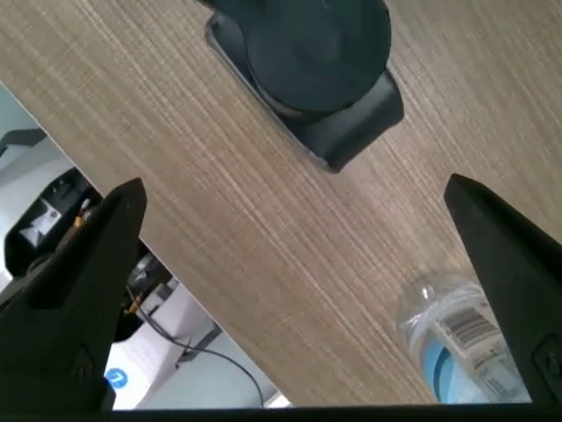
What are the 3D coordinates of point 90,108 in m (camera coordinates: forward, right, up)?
(0.214, -0.110, 0.059)

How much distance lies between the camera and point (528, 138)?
0.22 metres

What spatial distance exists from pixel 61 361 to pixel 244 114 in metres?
0.17

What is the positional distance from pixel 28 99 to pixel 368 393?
0.908ft

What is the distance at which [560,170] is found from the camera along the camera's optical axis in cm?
22.2

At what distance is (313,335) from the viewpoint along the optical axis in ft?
0.80

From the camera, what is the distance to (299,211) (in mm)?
226

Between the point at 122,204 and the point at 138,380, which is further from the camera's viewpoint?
the point at 138,380

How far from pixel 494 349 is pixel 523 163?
11.6cm

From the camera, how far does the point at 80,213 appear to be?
2.561 ft

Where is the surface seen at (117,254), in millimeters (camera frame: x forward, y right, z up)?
(99, -43, -12)

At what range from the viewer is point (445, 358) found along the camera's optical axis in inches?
6.90

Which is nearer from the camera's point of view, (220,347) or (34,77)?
(34,77)

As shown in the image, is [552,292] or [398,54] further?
[398,54]

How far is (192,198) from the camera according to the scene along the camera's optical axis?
0.737 ft

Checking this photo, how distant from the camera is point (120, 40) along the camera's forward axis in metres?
0.21

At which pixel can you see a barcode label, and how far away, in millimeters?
[465,344], 170 millimeters

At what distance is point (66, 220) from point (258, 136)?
71.5cm
